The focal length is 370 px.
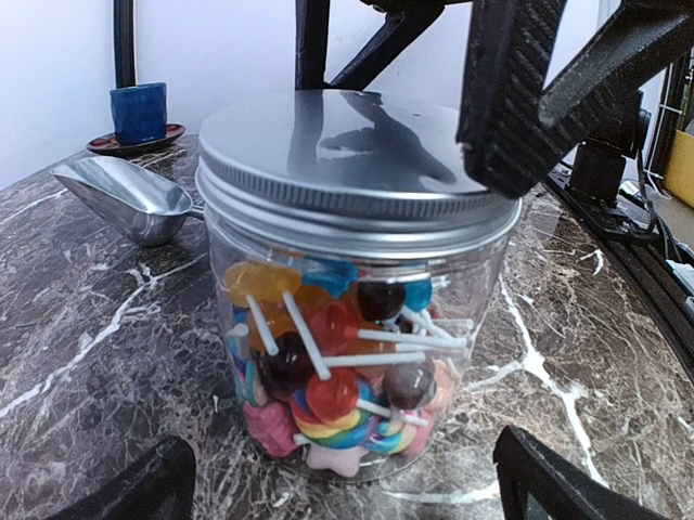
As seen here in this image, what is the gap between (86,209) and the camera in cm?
29.7

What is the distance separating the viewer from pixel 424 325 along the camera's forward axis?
0.246ft

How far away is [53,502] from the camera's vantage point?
3.38 inches

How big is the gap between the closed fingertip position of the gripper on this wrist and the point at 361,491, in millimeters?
30

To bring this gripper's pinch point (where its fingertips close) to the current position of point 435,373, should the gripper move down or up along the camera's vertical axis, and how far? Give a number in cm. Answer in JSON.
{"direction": "up", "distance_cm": 2.7}

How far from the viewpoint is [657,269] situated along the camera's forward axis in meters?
0.249

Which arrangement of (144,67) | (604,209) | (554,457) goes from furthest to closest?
1. (144,67)
2. (604,209)
3. (554,457)

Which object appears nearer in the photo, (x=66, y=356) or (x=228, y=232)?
(x=228, y=232)

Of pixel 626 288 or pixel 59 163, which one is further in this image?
pixel 59 163

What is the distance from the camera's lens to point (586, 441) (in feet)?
0.396

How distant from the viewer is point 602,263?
254 mm

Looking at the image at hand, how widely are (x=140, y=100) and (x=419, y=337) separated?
52.8 cm

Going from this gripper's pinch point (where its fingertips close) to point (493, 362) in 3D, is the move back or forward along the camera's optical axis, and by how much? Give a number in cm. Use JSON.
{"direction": "forward", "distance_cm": 7.2}

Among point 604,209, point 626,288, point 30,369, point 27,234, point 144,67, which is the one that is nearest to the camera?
point 30,369

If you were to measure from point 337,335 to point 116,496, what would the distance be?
2.34 inches

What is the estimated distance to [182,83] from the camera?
1.989 ft

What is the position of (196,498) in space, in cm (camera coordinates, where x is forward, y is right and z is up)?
(10.1, -4.7, -8.0)

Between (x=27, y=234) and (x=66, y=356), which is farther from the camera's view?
(x=27, y=234)

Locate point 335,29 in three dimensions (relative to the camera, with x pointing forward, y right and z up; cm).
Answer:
(51.9, -0.3, 37.2)

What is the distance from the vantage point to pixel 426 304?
7.2cm

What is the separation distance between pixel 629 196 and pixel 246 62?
62.6 cm

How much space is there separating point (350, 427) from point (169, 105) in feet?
2.378

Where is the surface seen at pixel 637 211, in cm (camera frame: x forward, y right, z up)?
(35.7, 37.3, 6.2)

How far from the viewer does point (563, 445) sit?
0.121 meters

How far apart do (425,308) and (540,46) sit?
52 millimetres

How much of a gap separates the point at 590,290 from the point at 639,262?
106 millimetres

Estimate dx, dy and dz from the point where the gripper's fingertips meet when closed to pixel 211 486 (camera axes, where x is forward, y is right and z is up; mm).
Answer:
(14, -45, -23)
